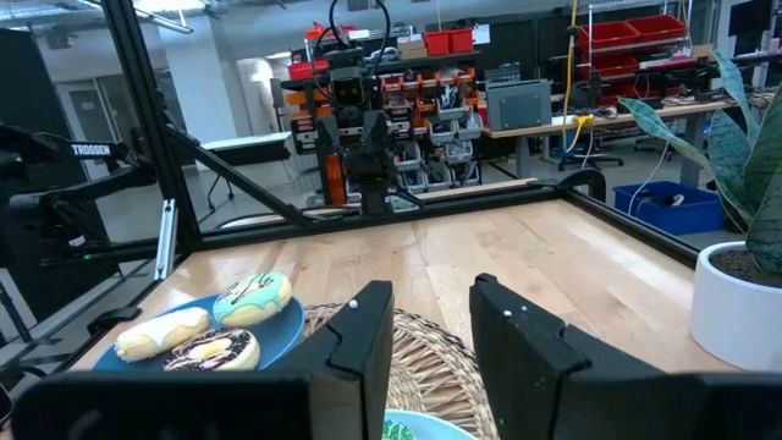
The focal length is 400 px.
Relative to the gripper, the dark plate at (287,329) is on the left.
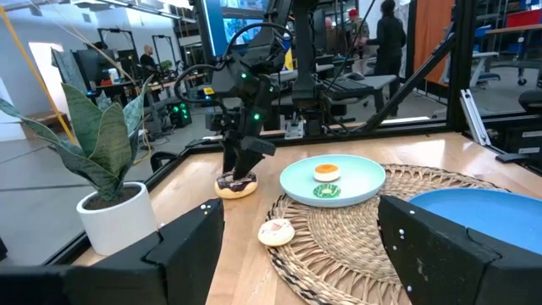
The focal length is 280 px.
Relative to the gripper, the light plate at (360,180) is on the right.
